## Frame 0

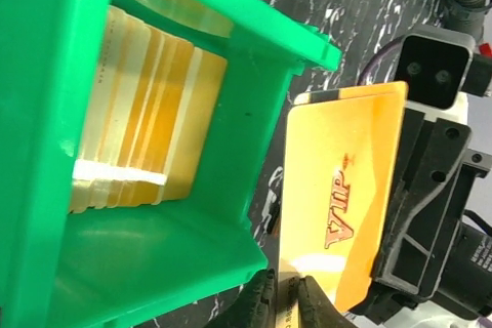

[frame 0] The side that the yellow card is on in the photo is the right.
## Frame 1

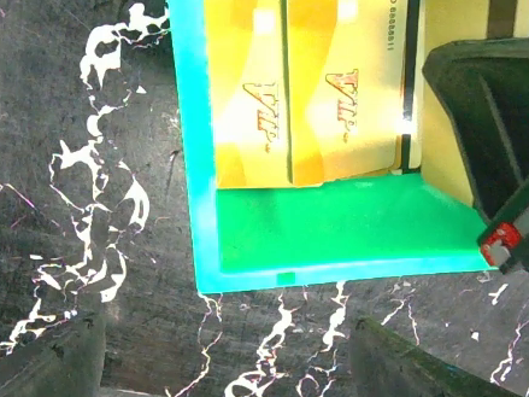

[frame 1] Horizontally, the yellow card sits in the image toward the right.
